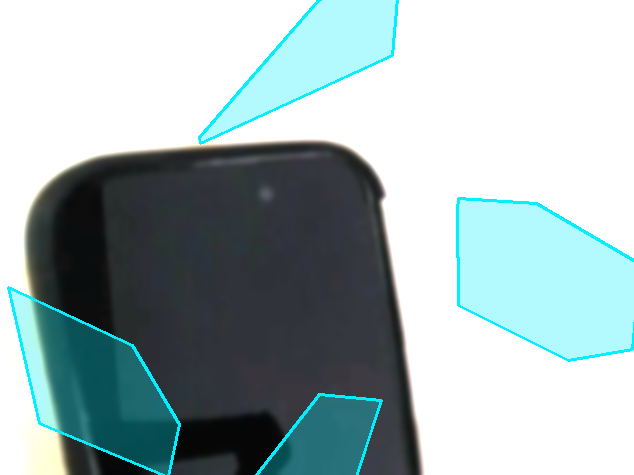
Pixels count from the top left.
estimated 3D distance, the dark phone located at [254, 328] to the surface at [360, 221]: 1.4 inches
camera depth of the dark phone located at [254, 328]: 4.3 inches
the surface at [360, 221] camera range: 5.0 inches
